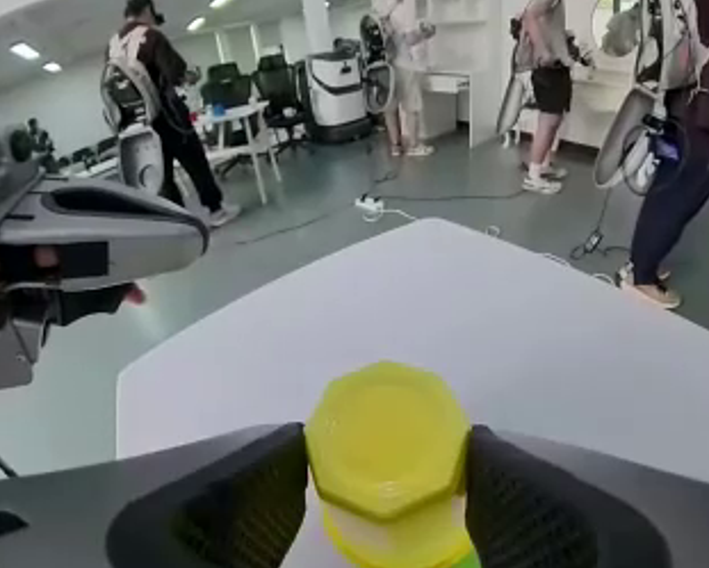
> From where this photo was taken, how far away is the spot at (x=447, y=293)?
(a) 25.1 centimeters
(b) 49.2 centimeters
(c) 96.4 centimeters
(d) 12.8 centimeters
b
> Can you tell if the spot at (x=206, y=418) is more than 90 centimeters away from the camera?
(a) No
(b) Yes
a
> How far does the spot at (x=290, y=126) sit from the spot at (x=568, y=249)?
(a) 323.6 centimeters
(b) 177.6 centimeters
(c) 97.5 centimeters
a
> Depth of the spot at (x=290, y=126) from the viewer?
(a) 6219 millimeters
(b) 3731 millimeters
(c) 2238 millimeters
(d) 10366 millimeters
b
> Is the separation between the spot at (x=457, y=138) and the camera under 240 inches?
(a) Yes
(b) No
a
